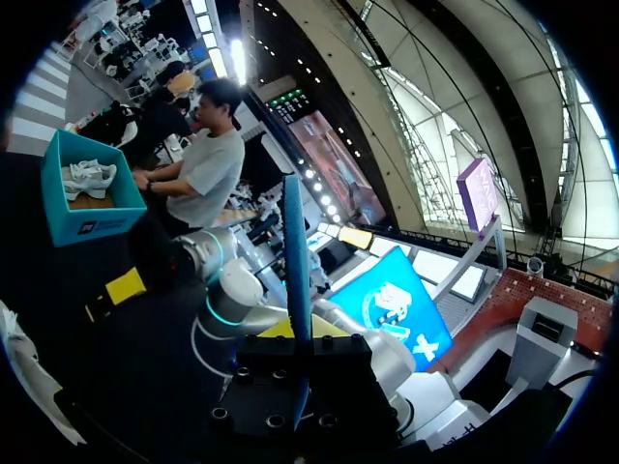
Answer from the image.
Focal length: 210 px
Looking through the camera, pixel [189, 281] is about 30 centimetres away.
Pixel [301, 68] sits 533 centimetres from the camera.
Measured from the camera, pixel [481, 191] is 150 centimetres away.
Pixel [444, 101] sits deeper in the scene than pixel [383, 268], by 205 centimetres.
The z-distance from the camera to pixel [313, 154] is 648 centimetres.
